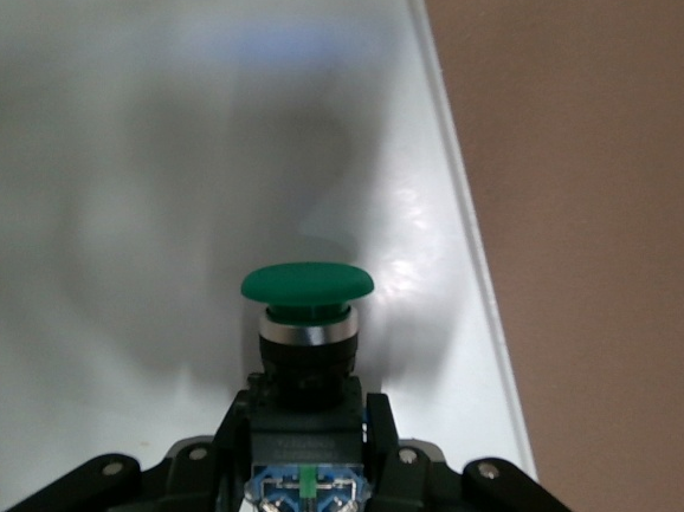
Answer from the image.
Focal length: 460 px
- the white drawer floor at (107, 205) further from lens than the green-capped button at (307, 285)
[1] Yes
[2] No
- 1
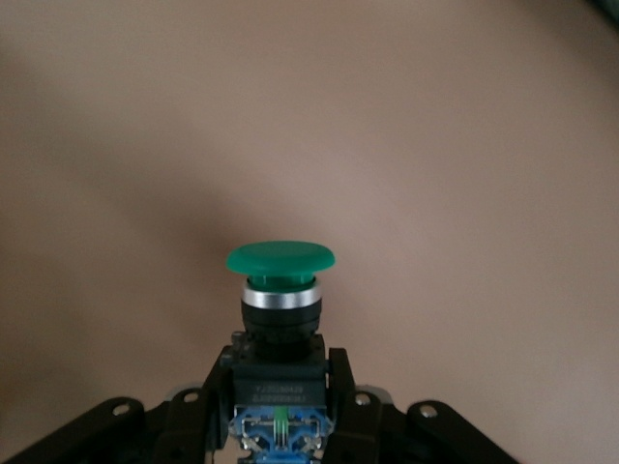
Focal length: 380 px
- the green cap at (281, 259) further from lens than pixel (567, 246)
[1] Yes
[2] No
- 2
